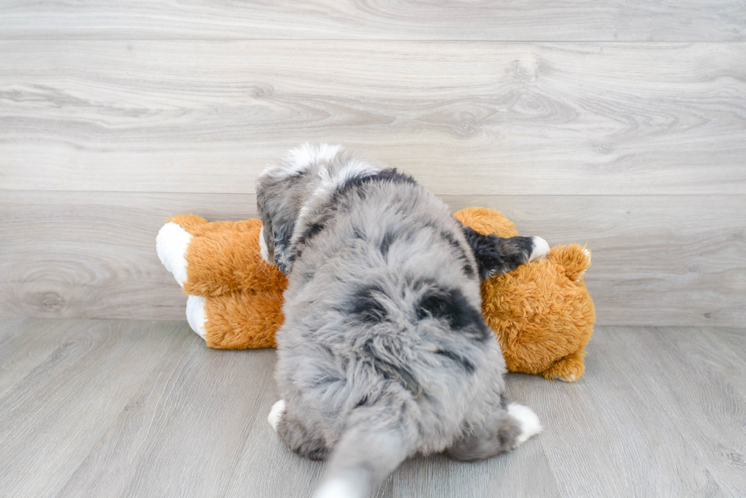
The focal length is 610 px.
Tell me the width of the stuffed animal in the real world. Use metres. Number only.
0.21
How long does the stuffed animal measure from end to end? Use metres. Number only.
0.40
